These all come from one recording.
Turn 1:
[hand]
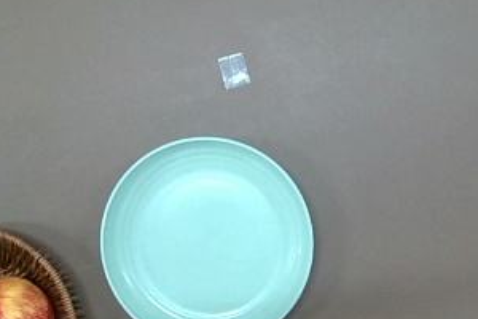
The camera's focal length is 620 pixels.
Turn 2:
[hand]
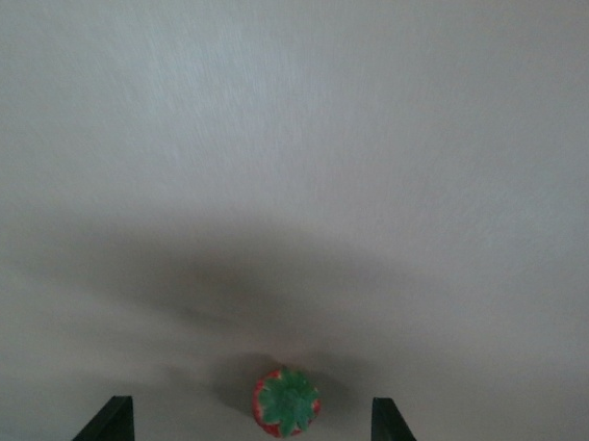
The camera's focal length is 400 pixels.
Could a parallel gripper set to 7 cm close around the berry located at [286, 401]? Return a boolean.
true

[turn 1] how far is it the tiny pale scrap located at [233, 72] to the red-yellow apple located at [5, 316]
Approximately 30.2 cm.

